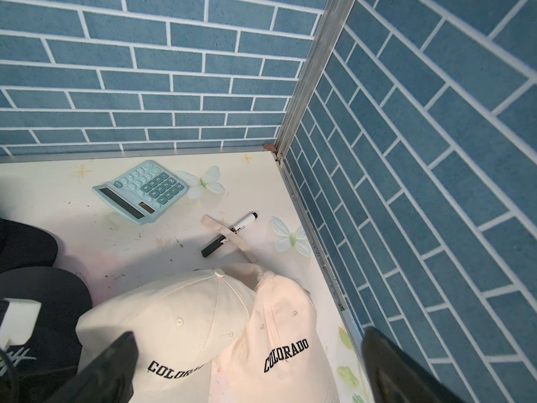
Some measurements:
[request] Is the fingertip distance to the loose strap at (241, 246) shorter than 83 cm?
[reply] Yep.
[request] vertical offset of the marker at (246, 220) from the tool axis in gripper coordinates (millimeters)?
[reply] down 166
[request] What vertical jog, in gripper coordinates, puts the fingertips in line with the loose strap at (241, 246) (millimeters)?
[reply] down 191
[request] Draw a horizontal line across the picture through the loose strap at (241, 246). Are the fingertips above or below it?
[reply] Below.
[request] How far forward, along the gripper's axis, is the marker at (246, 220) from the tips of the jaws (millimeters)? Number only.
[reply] 389
